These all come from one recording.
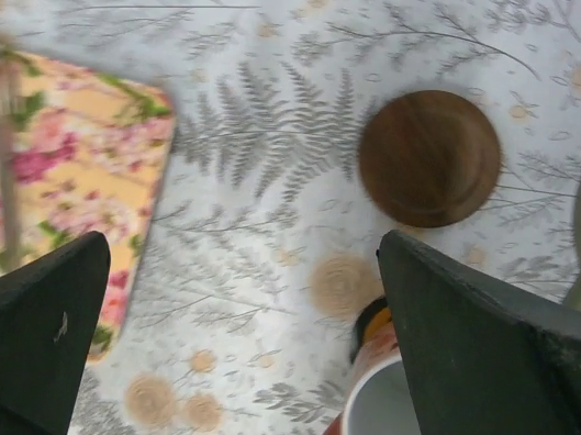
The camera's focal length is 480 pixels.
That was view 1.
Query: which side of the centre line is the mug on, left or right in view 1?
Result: Right.
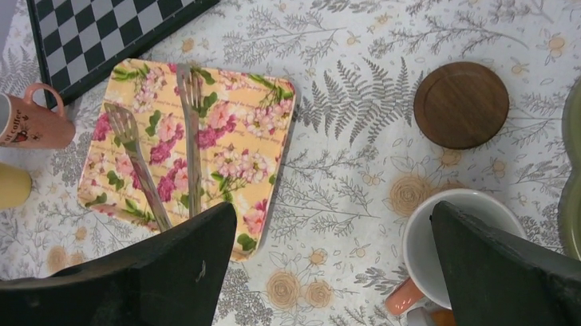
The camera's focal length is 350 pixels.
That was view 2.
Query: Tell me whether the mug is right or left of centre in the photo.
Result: Left.
